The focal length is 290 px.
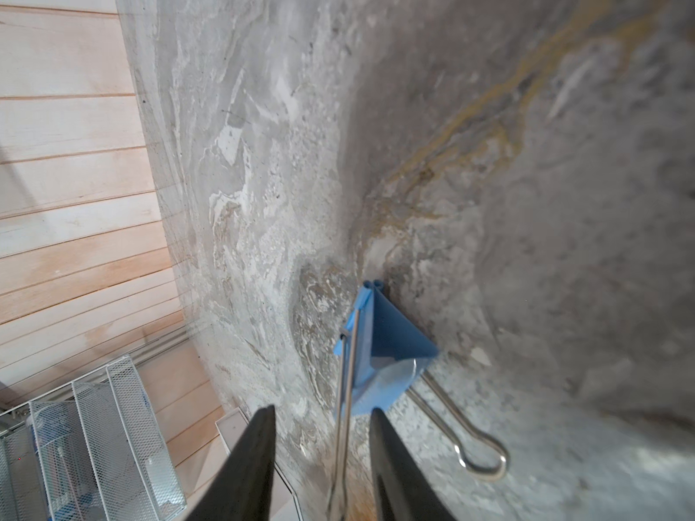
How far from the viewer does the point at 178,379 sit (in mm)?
730

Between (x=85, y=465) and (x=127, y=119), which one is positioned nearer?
(x=127, y=119)

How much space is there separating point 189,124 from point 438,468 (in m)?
0.252

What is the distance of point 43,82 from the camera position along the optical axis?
0.263m

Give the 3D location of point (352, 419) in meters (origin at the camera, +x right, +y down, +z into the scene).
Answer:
(0.002, 0.088, 0.174)

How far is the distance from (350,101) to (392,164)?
25mm

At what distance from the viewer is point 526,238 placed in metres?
0.073

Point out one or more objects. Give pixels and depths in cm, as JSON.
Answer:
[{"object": "sixth clip", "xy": [391, 333], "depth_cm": 10.3}]

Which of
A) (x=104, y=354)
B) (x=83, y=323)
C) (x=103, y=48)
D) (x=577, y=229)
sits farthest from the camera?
(x=104, y=354)

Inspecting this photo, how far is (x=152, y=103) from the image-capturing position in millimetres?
262

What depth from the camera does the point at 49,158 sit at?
31.1cm

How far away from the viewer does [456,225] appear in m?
0.084

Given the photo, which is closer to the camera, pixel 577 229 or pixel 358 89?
pixel 577 229

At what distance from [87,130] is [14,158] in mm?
79

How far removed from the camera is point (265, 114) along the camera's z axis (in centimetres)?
13.4

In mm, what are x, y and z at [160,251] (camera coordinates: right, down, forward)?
(-357, -16, 526)

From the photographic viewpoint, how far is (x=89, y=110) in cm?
30.3

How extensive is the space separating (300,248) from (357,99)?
0.255 feet
